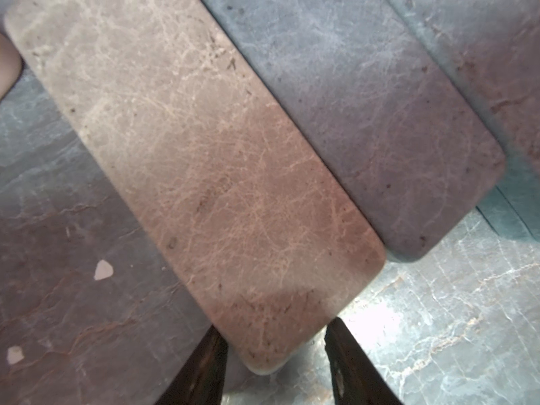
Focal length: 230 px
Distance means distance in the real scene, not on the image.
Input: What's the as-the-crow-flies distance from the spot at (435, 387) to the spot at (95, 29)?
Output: I get 8.3 in.
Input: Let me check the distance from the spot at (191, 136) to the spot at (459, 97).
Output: That's roughly 4.4 in.
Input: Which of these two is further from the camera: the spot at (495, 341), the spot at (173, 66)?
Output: The spot at (495, 341) is the farther one.
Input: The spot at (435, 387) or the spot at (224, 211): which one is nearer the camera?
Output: Looks like the spot at (224, 211).
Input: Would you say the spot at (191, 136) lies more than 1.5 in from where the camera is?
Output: yep
